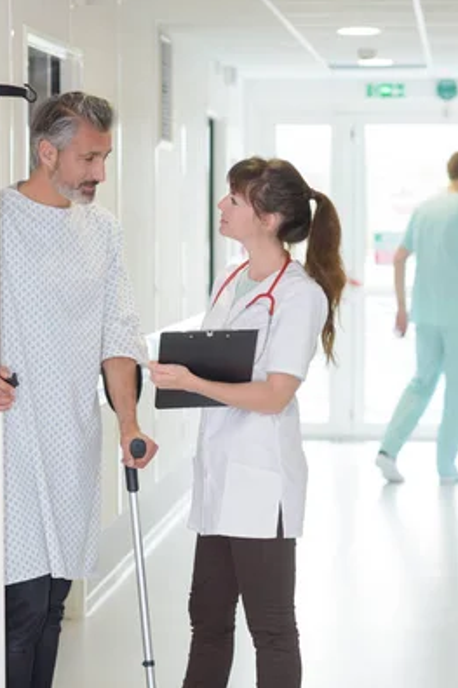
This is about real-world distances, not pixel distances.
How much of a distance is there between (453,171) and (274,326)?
604 cm

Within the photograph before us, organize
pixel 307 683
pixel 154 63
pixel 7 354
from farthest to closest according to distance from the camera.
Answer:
pixel 154 63 → pixel 307 683 → pixel 7 354

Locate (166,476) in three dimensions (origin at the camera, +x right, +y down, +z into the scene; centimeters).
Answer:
(-31, 66, 882)

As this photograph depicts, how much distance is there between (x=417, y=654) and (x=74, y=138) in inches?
101

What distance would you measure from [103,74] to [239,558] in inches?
121

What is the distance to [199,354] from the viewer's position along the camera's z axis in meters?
4.21

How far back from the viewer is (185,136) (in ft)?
30.6

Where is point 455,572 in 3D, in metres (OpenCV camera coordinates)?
(0.96, 0.97, 7.45)

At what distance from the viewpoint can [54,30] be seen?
235 inches

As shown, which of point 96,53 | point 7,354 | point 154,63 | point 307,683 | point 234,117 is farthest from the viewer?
point 234,117

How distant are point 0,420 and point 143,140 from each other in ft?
13.7

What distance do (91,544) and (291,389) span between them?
2.07 ft

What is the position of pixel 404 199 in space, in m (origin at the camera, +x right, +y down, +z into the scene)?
(1.21, -0.99, 12.14)

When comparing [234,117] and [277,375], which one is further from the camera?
[234,117]

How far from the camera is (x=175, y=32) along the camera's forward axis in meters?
8.68

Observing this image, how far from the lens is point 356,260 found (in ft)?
40.1

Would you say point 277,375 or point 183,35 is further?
point 183,35

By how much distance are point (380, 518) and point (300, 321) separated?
471 cm

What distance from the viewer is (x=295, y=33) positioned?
8869 mm

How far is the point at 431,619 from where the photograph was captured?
21.4 ft

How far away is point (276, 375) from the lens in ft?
13.8

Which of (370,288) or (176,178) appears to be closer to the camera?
(176,178)

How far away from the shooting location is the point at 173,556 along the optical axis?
788 centimetres
